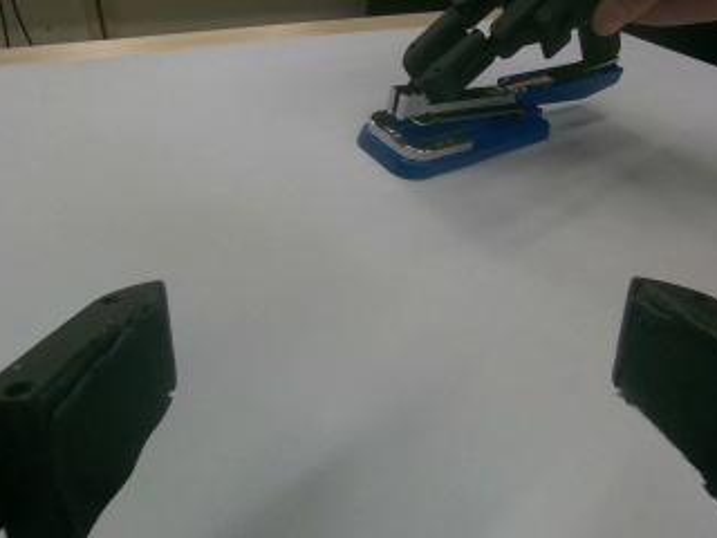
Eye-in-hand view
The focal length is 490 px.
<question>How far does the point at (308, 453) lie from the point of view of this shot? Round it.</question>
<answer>Around 15 cm.</answer>
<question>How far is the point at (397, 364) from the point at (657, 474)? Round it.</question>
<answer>Around 9 cm.</answer>
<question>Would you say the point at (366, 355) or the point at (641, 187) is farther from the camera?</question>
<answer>The point at (641, 187).</answer>
